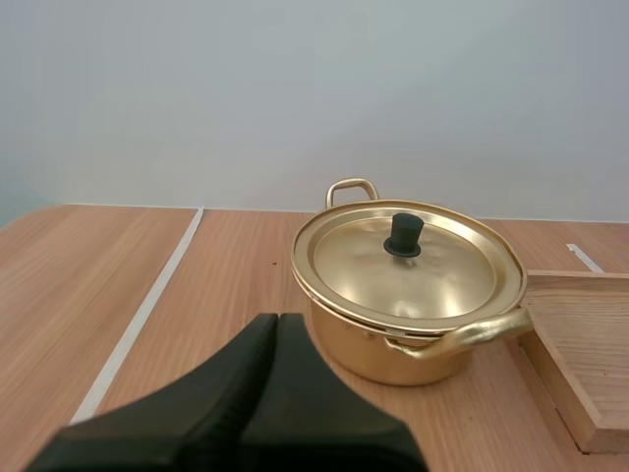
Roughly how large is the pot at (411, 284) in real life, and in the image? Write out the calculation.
True size ≈ 15.6 cm
Opposite edges: (292, 252), (520, 334)
Size in pixels = √((520 − 292)² + (334 − 252)²) = 242 px
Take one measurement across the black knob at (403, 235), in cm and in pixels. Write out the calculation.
True size ≈ 3.0 cm
Opposite edges: (401, 255), (407, 213)
Size in pixels = √((407 − 401)² + (255 − 213)²) = 42 px
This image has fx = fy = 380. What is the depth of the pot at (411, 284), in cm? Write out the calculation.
Distance = focal length × true size ÷ size in pixels = 380 × 15.6 ÷ 242 = 24.5 cm
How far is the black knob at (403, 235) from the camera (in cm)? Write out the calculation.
Distance = focal length × true size ÷ size in pixels = 380 × 3.0 ÷ 42 = 27.1 cm
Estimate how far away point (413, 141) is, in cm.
44.5
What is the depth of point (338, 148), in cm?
45.1
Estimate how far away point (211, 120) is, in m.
0.435
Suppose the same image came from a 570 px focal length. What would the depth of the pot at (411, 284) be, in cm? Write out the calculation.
Distance = focal length × true size ÷ size in pixels = 570 × 15.6 ÷ 242 = 36.7 cm
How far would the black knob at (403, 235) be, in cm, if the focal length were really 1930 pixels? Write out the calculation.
Distance = focal length × true size ÷ size in pixels = 1930 × 3.0 ÷ 42 = 137.9 cm
